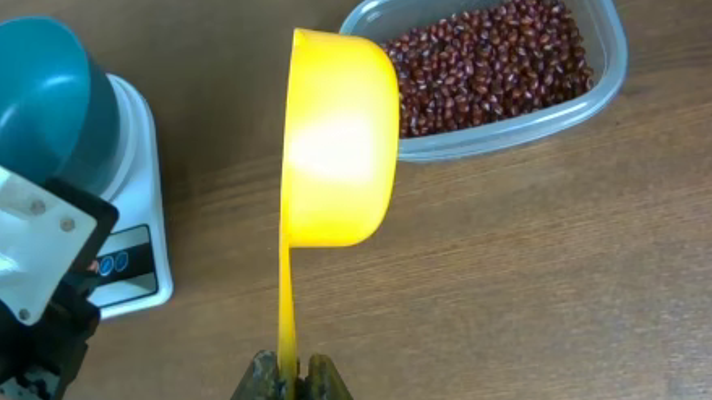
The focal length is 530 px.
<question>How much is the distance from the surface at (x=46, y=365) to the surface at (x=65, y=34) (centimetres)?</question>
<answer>23.9</answer>
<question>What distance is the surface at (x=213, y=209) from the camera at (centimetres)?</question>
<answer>41.3</answer>
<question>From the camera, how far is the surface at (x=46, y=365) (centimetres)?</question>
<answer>28.2</answer>
